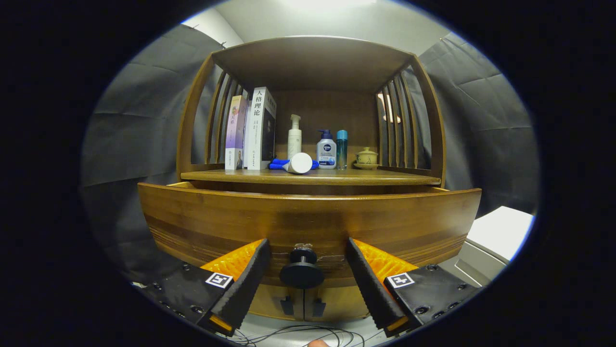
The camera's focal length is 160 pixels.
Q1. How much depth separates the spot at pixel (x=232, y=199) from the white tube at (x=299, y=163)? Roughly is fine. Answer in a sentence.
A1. The white tube at (x=299, y=163) is 5 inches farther back.

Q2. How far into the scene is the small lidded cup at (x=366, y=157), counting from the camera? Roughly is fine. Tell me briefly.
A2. Depth: 19 inches.

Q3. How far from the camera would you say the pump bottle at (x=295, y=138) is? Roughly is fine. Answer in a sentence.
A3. I'd say 18 inches.

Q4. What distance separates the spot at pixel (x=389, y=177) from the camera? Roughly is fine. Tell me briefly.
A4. Close to 11 inches.

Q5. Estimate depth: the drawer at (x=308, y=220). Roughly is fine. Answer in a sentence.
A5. It's roughly 5 inches from the lens.

